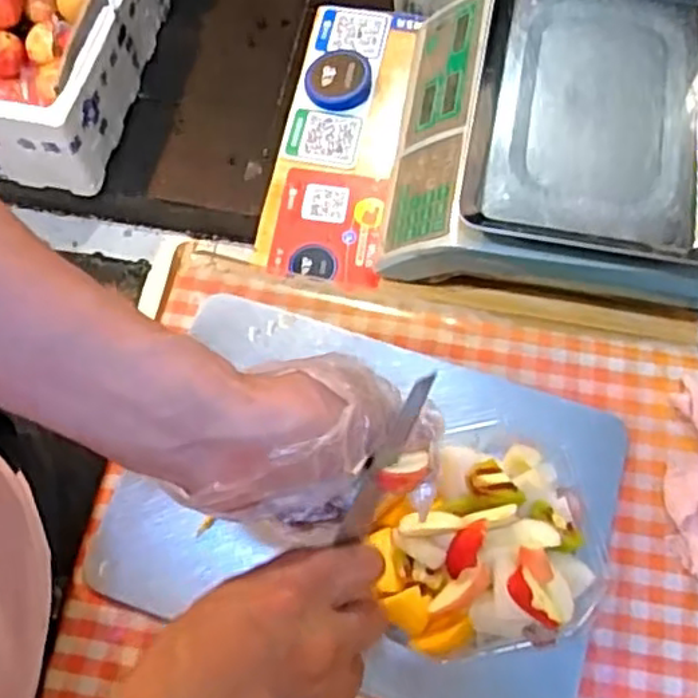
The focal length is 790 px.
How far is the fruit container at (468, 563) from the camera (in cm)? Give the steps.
Edge pixels: (368, 540), (588, 540)
Actual span ≈ 14.7 cm
Span in pixels = 588 − 368 = 220 px
Distance = focal length × actual span / span in pixels = 790 × 14.7 / 220 = 52.8 cm
